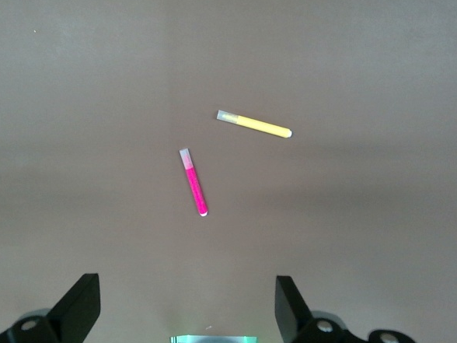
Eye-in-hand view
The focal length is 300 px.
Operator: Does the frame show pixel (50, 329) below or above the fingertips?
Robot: In the frame, pixel (50, 329) is below the fingertips.
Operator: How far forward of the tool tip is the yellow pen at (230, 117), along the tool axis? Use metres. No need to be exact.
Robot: 0.37 m from the fingertips.
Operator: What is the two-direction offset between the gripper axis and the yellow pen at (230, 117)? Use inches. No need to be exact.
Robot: Move the gripper 2 in to the right and 4 in up.
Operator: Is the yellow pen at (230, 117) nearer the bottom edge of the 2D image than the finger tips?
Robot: No.
